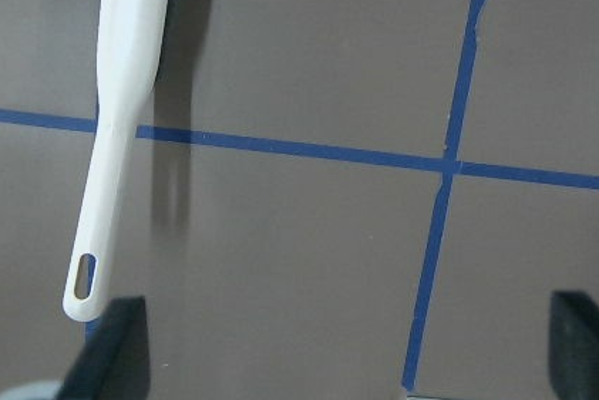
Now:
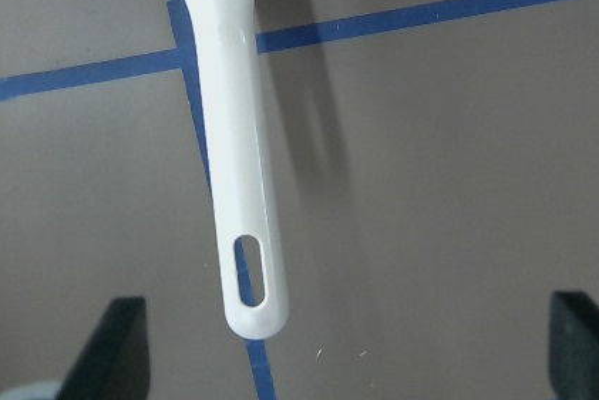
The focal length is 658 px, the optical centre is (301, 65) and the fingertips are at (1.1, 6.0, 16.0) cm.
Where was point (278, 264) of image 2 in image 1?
[104, 279]
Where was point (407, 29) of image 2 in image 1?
[249, 151]
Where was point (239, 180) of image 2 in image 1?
[96, 219]
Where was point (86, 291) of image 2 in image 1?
out of view
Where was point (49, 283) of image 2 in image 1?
out of view
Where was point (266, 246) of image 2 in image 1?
[99, 265]
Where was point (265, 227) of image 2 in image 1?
[103, 253]
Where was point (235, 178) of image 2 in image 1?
[94, 218]
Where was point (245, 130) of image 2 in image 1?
[109, 189]
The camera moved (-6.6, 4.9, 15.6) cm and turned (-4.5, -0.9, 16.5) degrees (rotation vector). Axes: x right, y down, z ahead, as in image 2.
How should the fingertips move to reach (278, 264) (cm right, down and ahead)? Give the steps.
Same point in image 1: (104, 279)
Lens distortion: small
Without the rotation = (104, 279) rotated by (4.5, 0.9, -16.5) degrees = (179, 267)
Disparity in x = 179 - 278 = -99 px
Pixels from centre = 179 - 301 = -122 px
Depth = (focal length × move right - pixels from centre × move ahead) / disparity = (658 × (-6.6) - (-122) × 15.6) / (-99) = (-4342.8 - (-1903.2)) / (-99) = -2439.6 / (-99) = 24.6 cm
Right of the camera = (x - centre x) × depth / focal length = (278 - 301) × 24.6 / 658 = -0.9 cm
Down from the camera = (y - centre y) × depth / focal length = (264 - 65) × 24.6 / 658 = 7.4 cm
From the fingertips = (right, down, depth) - fingertips = (-0.9, 7.4, 24.6) - (1.1, 6.0, 16.0) = (-2.0, 1.4, 8.6) cm
Between the fingers? no
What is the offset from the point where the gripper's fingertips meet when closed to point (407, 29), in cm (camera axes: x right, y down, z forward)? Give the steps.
Same point in image 1: (249, 151)
Lens distortion: small
Without the rotation = (249, 151) rotated by (4.5, 0.9, -16.5) degrees = (279, 109)
Disparity in x = 279 - 407 = -128 px
Pixels from centre = 279 - 301 = -22 px
Depth = (focal length × move right - pixels from centre × move ahead) / disparity = (658 × (-6.6) - (-22) × 15.6) / (-128) = (-4342.8 - (-343.2)) / (-128) = -3999.6 / (-128) = 31.2 cm
Right of the camera = (x - centre x) × depth / focal length = (407 - 301) × 31.2 / 658 = 5.0 cm
Down from the camera = (y - centre y) × depth / focal length = (29 - 65) × 31.2 / 658 = -1.7 cm
From the fingertips = (right, down, depth) - fingertips = (5.0, -1.7, 31.2) - (1.1, 6.0, 16.0) = (3.9, -7.7, 15.2) cm
Between the fingers? no
